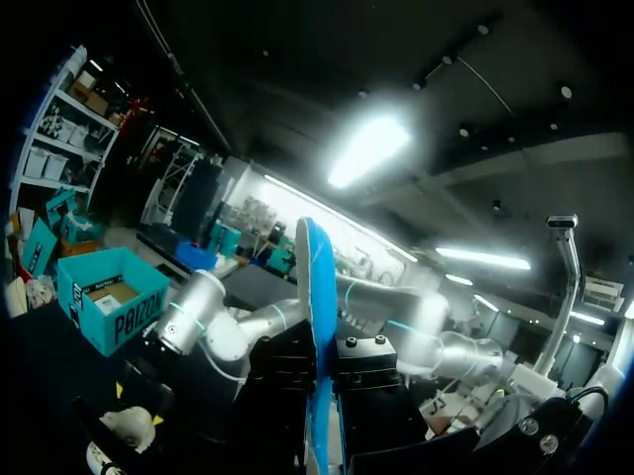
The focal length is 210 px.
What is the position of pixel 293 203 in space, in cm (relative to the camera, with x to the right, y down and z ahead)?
(-88.4, -121.5, 614.6)

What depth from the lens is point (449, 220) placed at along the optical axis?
4.124 metres

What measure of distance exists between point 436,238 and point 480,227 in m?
1.994

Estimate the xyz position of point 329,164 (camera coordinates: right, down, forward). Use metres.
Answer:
(0.140, -1.838, 4.618)

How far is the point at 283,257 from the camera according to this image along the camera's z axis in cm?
307.5

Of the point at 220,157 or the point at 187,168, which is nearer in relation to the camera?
the point at 187,168

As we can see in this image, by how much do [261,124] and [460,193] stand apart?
4.245 meters

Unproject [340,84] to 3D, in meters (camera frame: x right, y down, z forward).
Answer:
(0.215, -2.033, 2.096)

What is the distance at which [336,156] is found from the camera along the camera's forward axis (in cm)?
411.0

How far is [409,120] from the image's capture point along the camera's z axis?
2.166 meters

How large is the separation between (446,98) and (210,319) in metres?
2.593

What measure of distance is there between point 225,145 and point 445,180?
18.658 ft

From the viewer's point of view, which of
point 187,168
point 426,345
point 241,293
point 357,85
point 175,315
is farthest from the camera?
point 187,168

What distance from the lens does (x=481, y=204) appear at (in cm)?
298.4

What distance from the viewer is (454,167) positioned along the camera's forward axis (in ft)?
7.406

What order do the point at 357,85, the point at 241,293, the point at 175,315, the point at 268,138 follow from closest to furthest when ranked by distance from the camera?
the point at 175,315 < the point at 241,293 < the point at 357,85 < the point at 268,138

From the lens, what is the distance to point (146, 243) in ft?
3.876

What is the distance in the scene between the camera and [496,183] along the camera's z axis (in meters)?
2.314

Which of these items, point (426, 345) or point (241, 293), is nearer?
point (426, 345)

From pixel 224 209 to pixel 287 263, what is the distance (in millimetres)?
1264

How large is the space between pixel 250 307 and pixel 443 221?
4.557 m

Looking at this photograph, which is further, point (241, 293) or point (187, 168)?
point (187, 168)

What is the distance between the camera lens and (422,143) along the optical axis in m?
2.448
